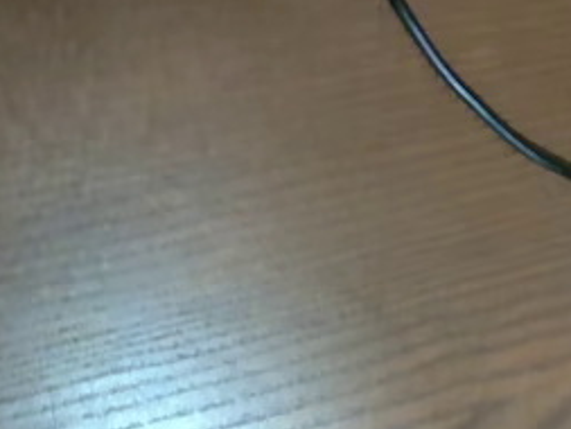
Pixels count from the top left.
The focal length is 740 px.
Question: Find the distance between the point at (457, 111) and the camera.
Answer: 23.8 cm

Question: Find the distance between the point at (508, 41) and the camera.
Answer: 24.0 cm

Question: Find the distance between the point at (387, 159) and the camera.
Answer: 23.3 cm

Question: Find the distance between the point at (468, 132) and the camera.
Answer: 24.1 cm

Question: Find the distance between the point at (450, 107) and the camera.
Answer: 23.7 cm

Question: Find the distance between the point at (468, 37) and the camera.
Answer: 23.5 cm

